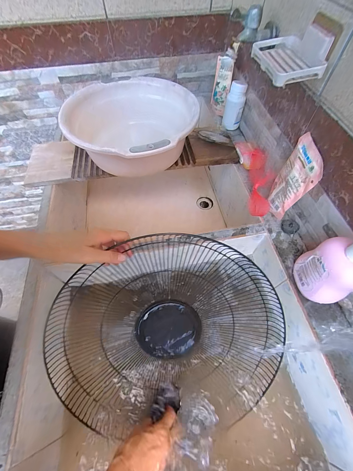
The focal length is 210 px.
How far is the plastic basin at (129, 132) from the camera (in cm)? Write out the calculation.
Edges: (58, 123), (197, 123)
Physical size ≈ 35.9 cm
Apparent size = 197 − 58 = 139 px
Distance = focal length × physical size / apparent size = 210 × 35.9 / 139 = 54.2 cm
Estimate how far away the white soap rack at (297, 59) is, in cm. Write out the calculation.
Edges: (256, 61), (333, 36)
Physical size ≈ 13.5 cm
Apparent size = √((333 − 256)² + (61 − 36)²) = 81 px
Distance = focal length × physical size / apparent size = 210 × 13.5 / 81 = 35.0 cm
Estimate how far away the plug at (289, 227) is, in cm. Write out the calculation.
Edges: (280, 227), (299, 227)
Physical size ≈ 4.2 cm
Apparent size = 299 − 280 = 19 px
Distance = focal length × physical size / apparent size = 210 × 4.2 / 19 = 46.4 cm
